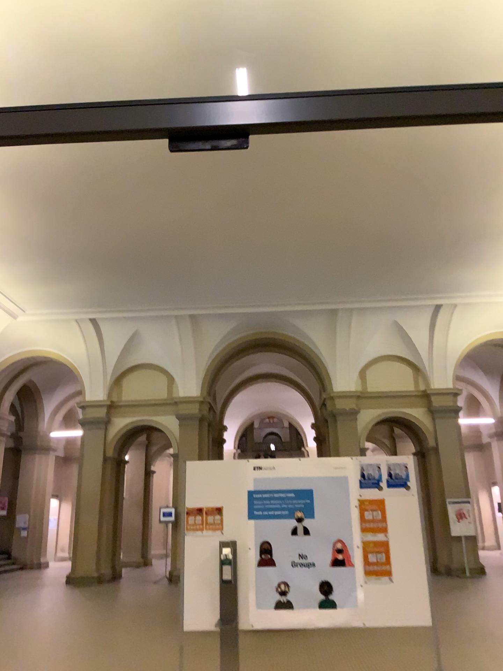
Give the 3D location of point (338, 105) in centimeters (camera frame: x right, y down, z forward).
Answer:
(21, -53, 133)

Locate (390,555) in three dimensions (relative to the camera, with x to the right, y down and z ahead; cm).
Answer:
(103, 168, 411)

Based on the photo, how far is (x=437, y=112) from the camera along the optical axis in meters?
1.33

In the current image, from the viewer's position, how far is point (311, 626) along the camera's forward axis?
398cm

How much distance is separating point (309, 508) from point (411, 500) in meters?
0.77

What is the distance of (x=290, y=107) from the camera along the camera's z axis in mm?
1340

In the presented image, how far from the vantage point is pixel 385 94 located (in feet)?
4.42

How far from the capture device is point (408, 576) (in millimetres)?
4062

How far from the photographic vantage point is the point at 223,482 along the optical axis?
4336mm

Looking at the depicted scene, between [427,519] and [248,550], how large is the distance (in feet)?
4.52

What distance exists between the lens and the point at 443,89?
1.35 metres

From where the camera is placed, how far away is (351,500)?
4250 mm

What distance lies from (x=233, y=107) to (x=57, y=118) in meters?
0.43

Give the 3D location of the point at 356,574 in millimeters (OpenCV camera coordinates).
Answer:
(776, 1799, 4082)

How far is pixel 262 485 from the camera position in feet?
14.1

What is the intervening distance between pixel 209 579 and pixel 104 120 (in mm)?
3621
